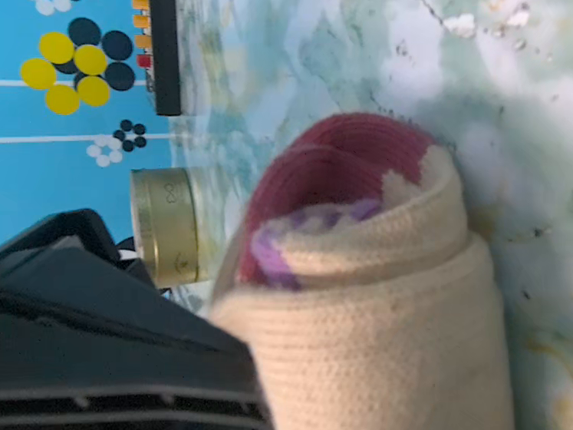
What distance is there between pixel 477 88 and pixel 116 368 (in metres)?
0.088

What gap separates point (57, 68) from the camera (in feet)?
1.979

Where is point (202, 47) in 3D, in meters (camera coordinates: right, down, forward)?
(-0.049, -0.102, 0.361)

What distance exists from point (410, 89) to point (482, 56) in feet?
0.089

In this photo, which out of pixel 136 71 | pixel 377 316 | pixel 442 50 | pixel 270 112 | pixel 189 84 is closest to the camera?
pixel 377 316

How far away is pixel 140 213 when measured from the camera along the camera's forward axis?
0.463 metres

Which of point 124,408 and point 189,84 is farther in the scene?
point 189,84

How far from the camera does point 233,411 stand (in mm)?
109

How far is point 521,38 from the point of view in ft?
0.274

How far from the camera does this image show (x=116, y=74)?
620 millimetres

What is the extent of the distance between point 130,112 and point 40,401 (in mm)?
549

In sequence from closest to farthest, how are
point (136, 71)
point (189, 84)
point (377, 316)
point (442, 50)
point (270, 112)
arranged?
point (377, 316) → point (442, 50) → point (270, 112) → point (189, 84) → point (136, 71)

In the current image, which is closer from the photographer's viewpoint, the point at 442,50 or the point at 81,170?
the point at 442,50

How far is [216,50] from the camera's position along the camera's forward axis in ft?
1.047

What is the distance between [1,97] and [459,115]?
58.4 cm

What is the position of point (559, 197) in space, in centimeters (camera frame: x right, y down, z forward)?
(4.6, -0.3, 7.8)

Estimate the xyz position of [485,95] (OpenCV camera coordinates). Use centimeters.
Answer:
(3.9, -2.2, 9.4)

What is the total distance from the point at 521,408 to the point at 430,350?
0.029 meters

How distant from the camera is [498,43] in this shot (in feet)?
0.292

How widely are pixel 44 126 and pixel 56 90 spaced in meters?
0.036

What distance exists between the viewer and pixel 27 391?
0.111 metres

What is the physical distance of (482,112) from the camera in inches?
3.74

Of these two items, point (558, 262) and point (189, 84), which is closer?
point (558, 262)
